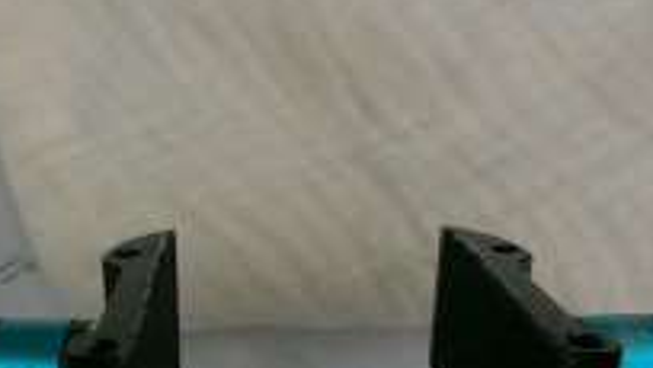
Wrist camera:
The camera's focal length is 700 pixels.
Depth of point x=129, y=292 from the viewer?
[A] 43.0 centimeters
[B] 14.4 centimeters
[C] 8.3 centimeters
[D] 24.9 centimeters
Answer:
[C] 8.3 centimeters
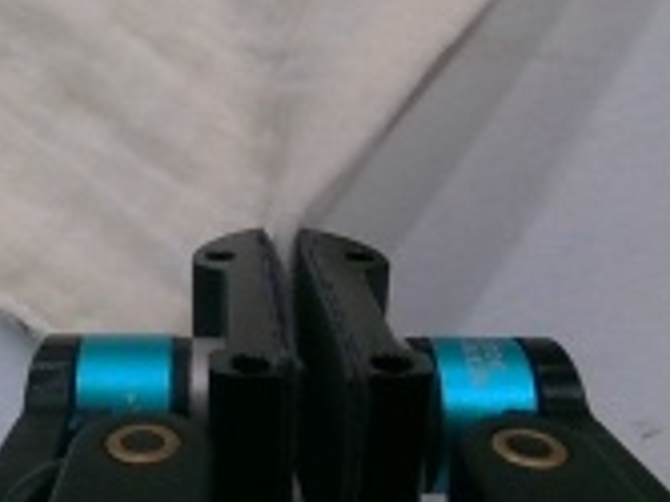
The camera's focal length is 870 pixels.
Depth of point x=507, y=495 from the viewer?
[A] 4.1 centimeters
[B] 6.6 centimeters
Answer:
[B] 6.6 centimeters
